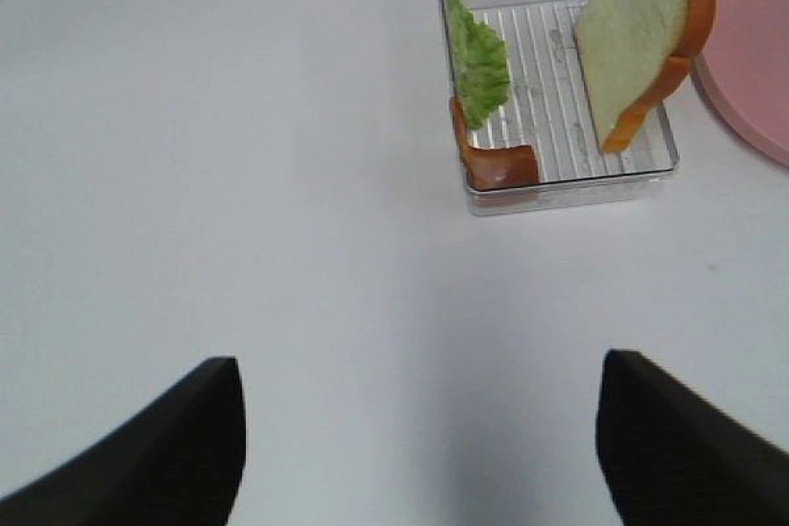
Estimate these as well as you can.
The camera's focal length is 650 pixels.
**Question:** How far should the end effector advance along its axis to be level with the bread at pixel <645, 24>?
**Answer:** roughly 303 millimeters

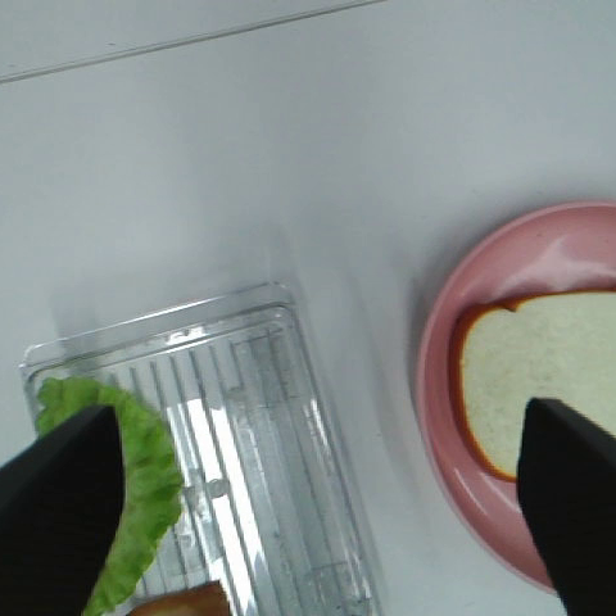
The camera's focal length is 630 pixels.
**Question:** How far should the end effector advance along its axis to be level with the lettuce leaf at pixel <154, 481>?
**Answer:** roughly 181 millimeters

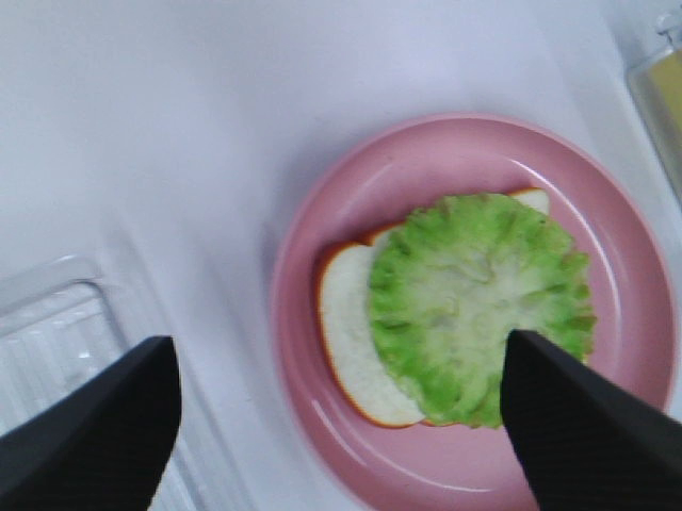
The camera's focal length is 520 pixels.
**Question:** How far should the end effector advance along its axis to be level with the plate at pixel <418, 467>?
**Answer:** roughly 109 millimeters

